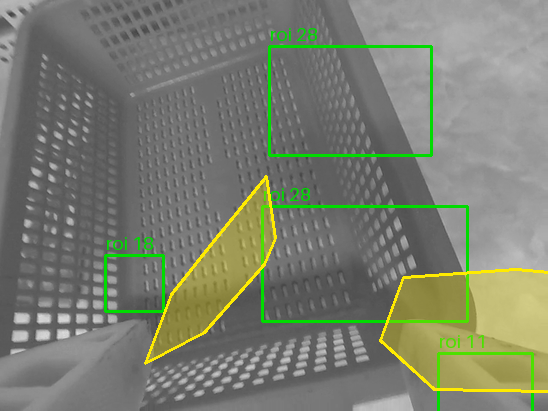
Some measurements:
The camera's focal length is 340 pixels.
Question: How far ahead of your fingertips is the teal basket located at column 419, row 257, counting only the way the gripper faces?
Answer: 64 mm

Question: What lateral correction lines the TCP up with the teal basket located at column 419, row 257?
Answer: 69 mm to the right

